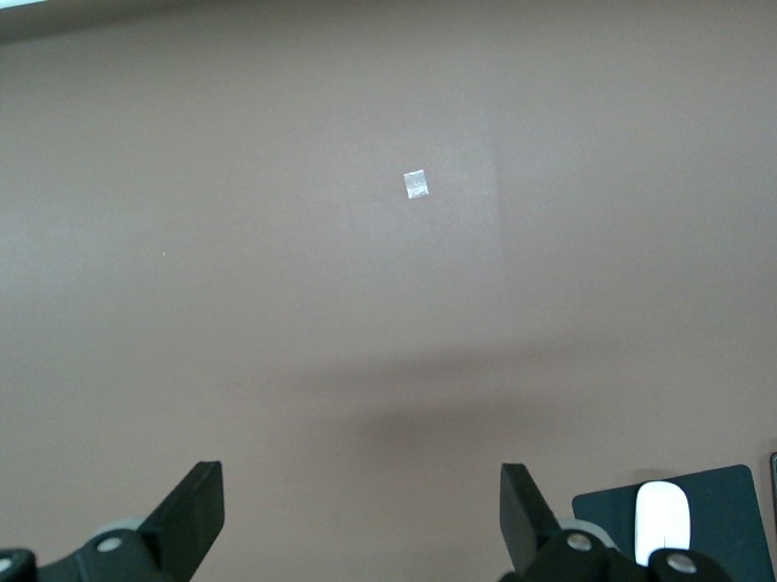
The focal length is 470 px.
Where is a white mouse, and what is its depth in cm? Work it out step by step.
Position in the image: (663, 515)
Edges: (635, 523), (690, 523)
Size in pixels = 690 - 635 = 55 px
Physical size ≈ 5.9 cm
Distance = focal length × physical size / size in pixels = 470 × 5.9 / 55 = 50.4 cm
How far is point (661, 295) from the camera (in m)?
0.535
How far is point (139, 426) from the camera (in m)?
0.614
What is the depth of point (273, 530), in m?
0.608
